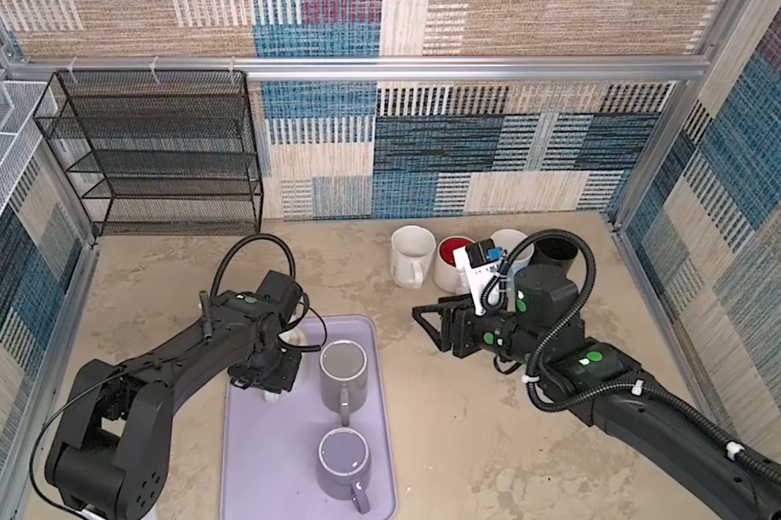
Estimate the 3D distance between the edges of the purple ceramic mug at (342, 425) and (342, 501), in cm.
10.7
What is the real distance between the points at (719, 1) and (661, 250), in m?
0.457
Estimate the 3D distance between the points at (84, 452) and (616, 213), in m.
1.181
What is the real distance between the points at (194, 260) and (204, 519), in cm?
53.2
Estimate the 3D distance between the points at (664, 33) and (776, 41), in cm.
16.8
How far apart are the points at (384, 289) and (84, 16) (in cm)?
70.5
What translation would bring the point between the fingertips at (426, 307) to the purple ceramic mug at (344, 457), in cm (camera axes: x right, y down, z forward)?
-11.9, 21.9, 0.4
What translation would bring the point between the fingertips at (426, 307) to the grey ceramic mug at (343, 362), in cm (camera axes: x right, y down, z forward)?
-12.0, 9.1, 7.7
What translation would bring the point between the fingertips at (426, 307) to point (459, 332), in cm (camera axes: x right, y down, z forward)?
2.5, 2.6, -9.9
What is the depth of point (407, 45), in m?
0.960
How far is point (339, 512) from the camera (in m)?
0.829
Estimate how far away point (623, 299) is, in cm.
110.4
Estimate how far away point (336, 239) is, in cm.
120.4
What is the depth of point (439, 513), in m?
0.839
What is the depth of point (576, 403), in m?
0.575
